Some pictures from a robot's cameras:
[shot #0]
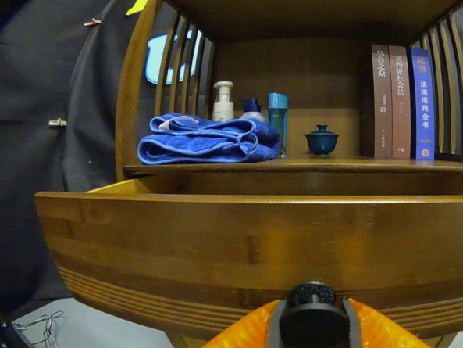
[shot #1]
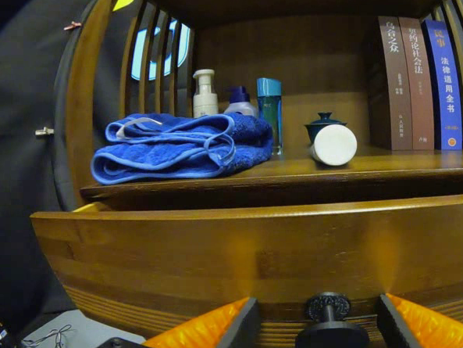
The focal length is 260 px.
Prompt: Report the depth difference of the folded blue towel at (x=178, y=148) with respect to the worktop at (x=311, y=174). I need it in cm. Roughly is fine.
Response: 5

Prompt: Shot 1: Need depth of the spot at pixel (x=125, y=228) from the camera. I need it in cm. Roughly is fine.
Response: 16

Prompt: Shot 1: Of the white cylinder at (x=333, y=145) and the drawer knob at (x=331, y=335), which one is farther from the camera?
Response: white cylinder

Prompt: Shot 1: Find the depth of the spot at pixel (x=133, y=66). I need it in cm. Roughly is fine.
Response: 37

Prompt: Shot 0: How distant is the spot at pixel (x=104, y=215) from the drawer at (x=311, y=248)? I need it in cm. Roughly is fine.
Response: 15

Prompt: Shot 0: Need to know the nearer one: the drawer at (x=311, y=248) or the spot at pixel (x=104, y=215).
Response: drawer at (x=311, y=248)

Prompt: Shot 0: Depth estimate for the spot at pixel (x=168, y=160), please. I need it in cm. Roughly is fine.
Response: 33

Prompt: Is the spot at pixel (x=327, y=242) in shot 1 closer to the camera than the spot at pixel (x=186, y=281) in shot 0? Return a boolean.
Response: true

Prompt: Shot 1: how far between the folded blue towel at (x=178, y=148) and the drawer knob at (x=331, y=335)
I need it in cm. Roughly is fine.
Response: 20

